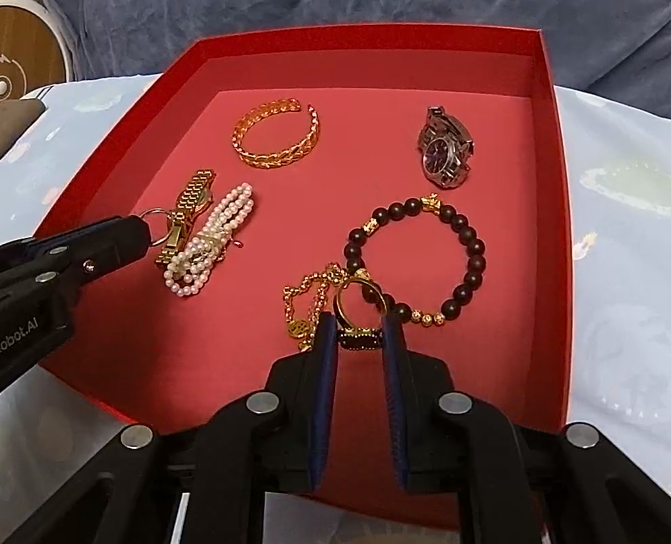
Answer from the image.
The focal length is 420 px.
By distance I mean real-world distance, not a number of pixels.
The distance from pixel column 176, row 327 to pixel column 237, row 116 is sixteen centimetres.
The Euclidean distance from pixel column 584, row 234 to pixel column 318, row 263 measures thirteen centimetres.
Pixel column 176, row 327 sits deeper in the scene than pixel column 302, row 474, by twelve centimetres.
The depth of pixel column 318, row 263 is nineteen centimetres.
Pixel column 237, row 116 is more remote from the camera than pixel column 584, row 234 by ten centimetres.
The z-distance from the camera to pixel column 649, row 170 is eighteen centimetres.
